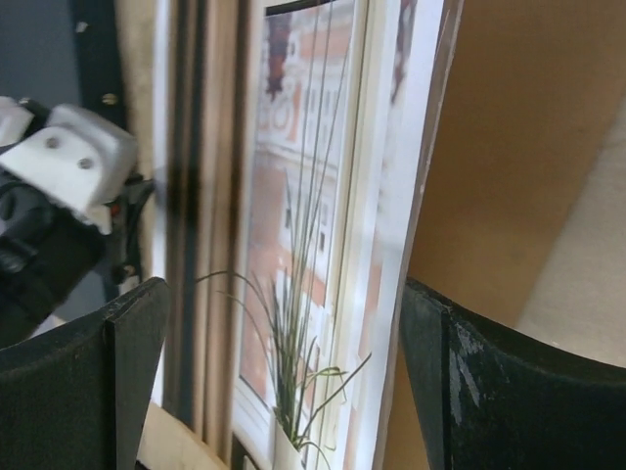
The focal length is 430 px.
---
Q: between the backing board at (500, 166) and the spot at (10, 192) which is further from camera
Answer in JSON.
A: {"value": "spot at (10, 192)"}
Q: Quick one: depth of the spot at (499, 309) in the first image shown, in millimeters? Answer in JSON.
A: {"value_mm": 212}
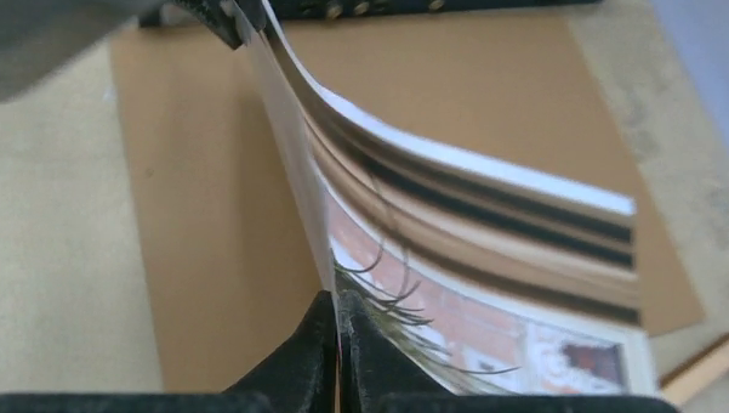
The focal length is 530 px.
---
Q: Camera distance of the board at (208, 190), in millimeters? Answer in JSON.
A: {"value_mm": 348}
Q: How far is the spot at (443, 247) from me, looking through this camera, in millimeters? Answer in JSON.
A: {"value_mm": 376}
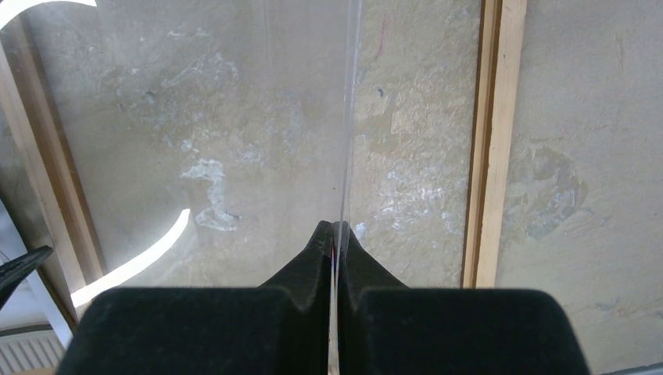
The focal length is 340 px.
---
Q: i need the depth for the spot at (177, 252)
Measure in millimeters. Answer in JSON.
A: {"value_mm": 277}
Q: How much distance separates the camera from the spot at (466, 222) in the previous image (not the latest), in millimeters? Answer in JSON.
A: {"value_mm": 390}
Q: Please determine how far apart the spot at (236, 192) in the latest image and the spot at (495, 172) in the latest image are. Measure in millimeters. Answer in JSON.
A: {"value_mm": 197}
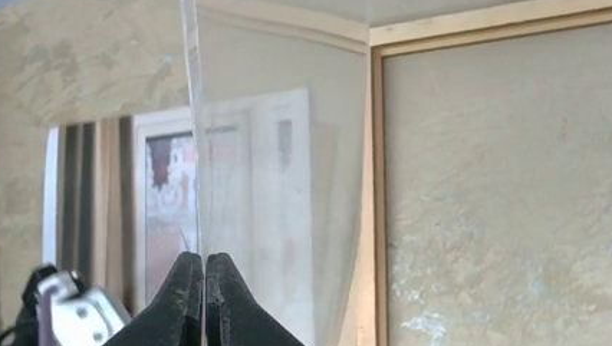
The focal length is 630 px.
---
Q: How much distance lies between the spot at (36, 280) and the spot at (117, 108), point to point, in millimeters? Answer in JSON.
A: {"value_mm": 219}
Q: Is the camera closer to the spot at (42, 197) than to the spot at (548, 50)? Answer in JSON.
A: {"value": false}
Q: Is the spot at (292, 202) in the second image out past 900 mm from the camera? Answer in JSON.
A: {"value": false}
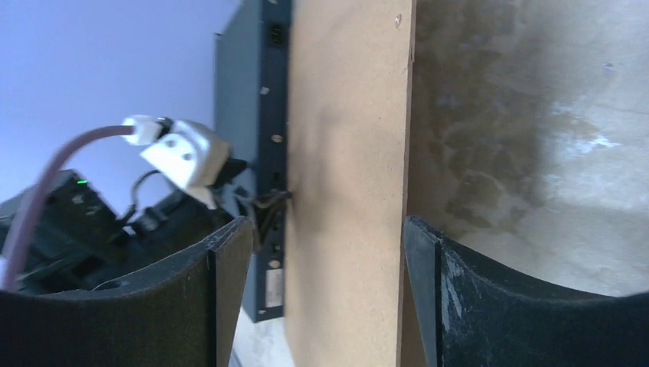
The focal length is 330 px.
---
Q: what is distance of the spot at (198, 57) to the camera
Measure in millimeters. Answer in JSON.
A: {"value_mm": 660}
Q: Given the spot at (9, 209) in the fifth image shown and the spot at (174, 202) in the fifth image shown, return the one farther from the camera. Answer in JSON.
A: {"value": "spot at (174, 202) in the fifth image shown"}
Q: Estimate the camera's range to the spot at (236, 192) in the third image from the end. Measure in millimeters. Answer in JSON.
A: {"value_mm": 260}
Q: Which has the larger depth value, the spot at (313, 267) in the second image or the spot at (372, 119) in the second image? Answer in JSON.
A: {"value": "spot at (372, 119) in the second image"}
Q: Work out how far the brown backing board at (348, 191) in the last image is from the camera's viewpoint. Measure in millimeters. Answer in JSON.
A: {"value_mm": 270}
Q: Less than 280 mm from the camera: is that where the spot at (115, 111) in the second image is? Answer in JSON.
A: {"value": false}
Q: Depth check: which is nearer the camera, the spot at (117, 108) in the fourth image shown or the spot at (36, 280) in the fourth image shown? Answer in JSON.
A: {"value": "spot at (36, 280) in the fourth image shown"}
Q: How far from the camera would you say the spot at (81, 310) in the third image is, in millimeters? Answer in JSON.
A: {"value_mm": 292}
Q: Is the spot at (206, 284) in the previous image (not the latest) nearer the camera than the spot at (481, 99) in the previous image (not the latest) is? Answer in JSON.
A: {"value": true}
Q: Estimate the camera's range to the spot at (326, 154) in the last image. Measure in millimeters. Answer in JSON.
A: {"value_mm": 312}
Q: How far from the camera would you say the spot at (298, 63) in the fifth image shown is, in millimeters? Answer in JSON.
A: {"value_mm": 392}
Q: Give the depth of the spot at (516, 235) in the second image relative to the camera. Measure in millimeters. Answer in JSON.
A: {"value_mm": 399}
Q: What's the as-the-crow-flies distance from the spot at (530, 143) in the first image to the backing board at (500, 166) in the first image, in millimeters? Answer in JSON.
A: {"value_mm": 15}
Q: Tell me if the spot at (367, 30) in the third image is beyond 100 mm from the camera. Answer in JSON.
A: {"value": true}
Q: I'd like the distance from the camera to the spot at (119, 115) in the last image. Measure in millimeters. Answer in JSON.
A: {"value_mm": 605}
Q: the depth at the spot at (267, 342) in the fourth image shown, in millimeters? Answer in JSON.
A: {"value_mm": 90}
